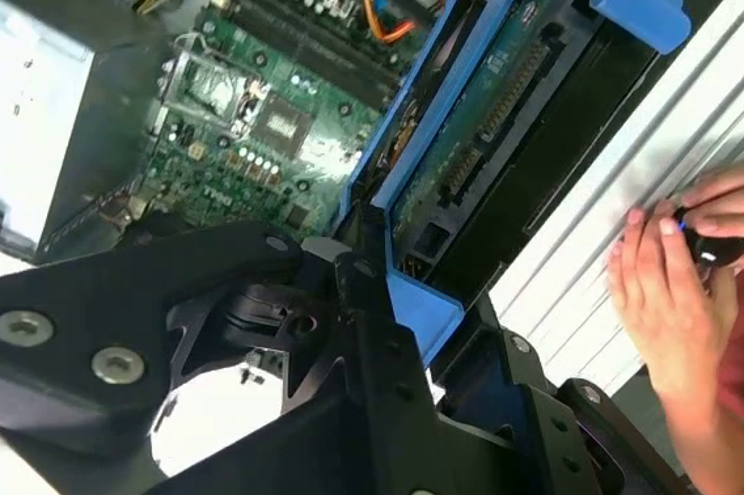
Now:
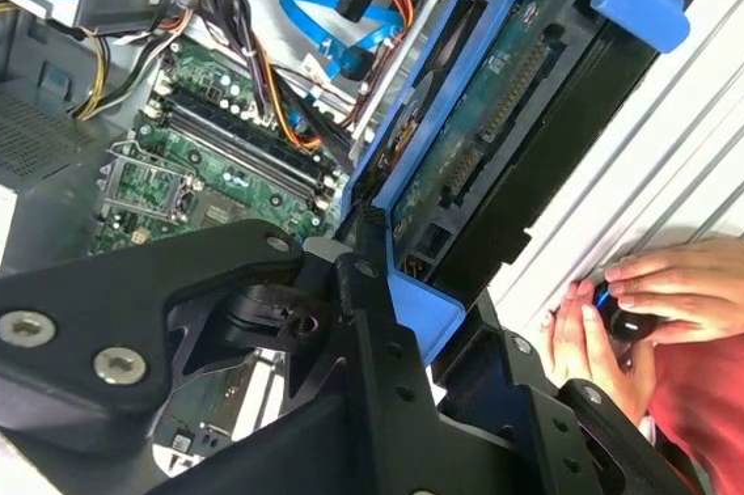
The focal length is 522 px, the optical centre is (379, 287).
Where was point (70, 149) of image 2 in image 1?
[136, 32]
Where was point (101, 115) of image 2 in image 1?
[162, 9]
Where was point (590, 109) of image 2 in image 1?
moved
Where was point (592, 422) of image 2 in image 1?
on the gripper
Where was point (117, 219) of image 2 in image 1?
[173, 129]
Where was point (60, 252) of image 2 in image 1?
[116, 158]
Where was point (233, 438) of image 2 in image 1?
hidden
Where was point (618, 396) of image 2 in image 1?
[703, 320]
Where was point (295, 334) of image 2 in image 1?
on the gripper
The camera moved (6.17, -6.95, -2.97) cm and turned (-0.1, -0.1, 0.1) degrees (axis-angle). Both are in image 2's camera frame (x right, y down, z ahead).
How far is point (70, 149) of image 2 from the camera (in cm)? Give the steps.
Match in image 1: (136, 32)
Lens distortion: small
With the camera's turn undone = (136, 32) rotated by (0.1, 0.1, -0.1) degrees = (136, 32)
Parallax in y = 32 - 149 = -117 px
Pixels from centre = 32 - 287 = -255 px
Depth = (focal length * move down - pixels from centre * move ahead) / parallax = (522 * (-6.95) - (-255) * (-2.97)) / (-117) = (-3627.9 - 757.35) / (-117) = -4385.25 / (-117) = 37.5 cm
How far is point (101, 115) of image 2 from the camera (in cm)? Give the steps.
Match in image 1: (162, 9)
Lens distortion: small
With the camera's turn undone = (162, 9) rotated by (0.1, 0.1, -0.1) degrees = (162, 8)
Parallax in y = 8 - 115 = -107 px
Pixels from centre = 8 - 287 = -279 px
Depth = (focal length * move down - pixels from centre * move ahead) / parallax = (522 * (-6.95) - (-279) * (-2.97)) / (-107) = (-3627.9 - 828.63) / (-107) = -4456.53 / (-107) = 41.6 cm
